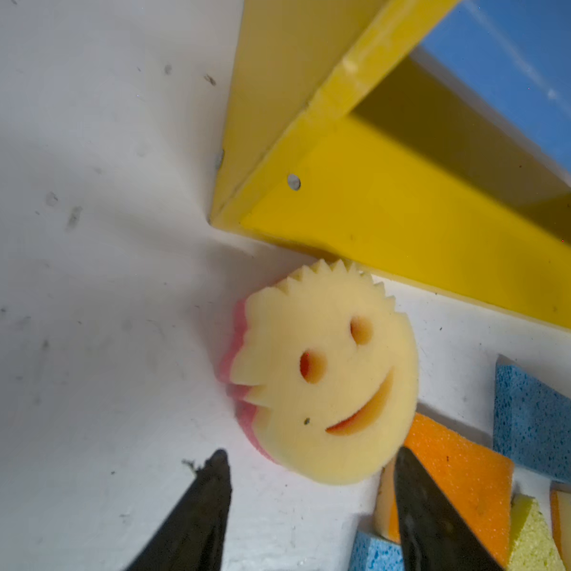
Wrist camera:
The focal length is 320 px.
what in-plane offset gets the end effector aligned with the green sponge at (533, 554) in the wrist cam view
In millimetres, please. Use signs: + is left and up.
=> (-179, -211)
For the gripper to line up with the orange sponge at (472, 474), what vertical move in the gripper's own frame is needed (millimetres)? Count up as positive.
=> -132
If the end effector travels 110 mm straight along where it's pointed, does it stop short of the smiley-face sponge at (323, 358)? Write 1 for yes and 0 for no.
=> 0
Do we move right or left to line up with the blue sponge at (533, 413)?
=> right
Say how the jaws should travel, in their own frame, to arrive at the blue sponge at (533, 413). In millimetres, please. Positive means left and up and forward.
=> (-206, -147, 147)
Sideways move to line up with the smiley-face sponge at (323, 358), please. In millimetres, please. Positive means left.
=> -8
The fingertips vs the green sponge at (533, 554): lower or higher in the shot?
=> higher
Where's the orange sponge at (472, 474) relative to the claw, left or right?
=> right
